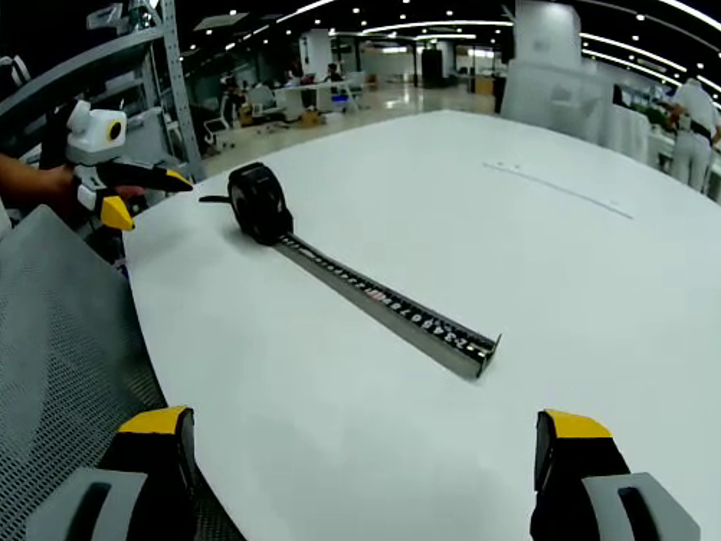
Let me check the distance from the spot at (x=426, y=255) to the spot at (x=236, y=261). (Unit: centimeters) Answer in a sentence.
It comes to 20.2cm.
Tell me how far it is between the spot at (x=559, y=48) and the spot at (x=277, y=297). (Unit: centimeters) Tell me briefly.
Around 533.7cm.
When you look at this photo, can you tell me which of the two, the spot at (x=236, y=261) or the spot at (x=277, y=297), is positioned farther away from the camera that took it? Tell me briefly.
Probably the spot at (x=236, y=261).
Range to the spot at (x=143, y=285) (centimeters)? Tell me briefly.
Depth: 30.0cm.
Tell me how far into the scene the spot at (x=426, y=255) sits, measured from the camera. (Unit: centimeters) Answer in a sentence.
It's roughly 29.3cm from the lens.
Report the point-to-point distance between the spot at (x=436, y=288) and the spot at (x=410, y=28). (Unit: centimeters) Answer in a sentence.
I get 670.0cm.
What's the distance from my viewpoint to the spot at (x=436, y=288) (centimeters)? Tell me briefly.
About 25.5cm.
Camera-wise, the spot at (x=559, y=48) or the spot at (x=410, y=28), which is closer? Tell me briefly.
The spot at (x=559, y=48), I think.
